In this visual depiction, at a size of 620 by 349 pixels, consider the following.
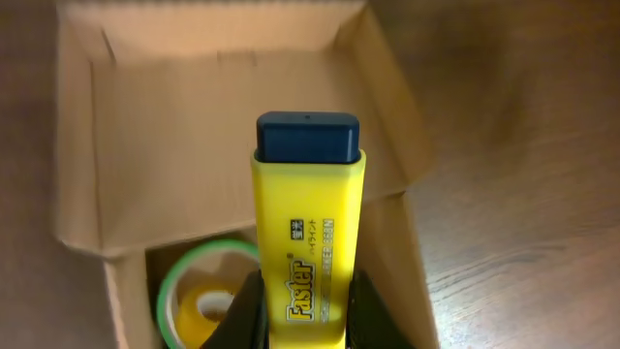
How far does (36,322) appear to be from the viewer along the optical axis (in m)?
0.235

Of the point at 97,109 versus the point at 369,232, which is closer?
the point at 97,109

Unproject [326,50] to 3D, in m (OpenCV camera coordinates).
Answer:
(0.013, -0.099, 0.250)

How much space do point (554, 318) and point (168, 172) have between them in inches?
18.21

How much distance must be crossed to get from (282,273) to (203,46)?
0.198 meters

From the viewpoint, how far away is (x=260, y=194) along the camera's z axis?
0.074 metres

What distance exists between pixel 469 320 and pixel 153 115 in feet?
1.211

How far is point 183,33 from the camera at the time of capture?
0.211 m

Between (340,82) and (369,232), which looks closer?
(340,82)

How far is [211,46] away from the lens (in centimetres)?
22.6

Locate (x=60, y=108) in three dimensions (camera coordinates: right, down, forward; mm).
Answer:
(-137, -37, 170)

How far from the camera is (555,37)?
422mm

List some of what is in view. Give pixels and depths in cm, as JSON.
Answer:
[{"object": "yellow highlighter", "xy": [309, 223], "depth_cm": 7.6}, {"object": "container", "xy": [194, 107], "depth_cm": 21.2}]

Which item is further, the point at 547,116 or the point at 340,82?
the point at 547,116

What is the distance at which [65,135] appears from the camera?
169mm

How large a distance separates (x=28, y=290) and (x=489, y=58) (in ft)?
1.686

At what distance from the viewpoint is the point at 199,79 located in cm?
22.1

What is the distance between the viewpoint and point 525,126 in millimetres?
392
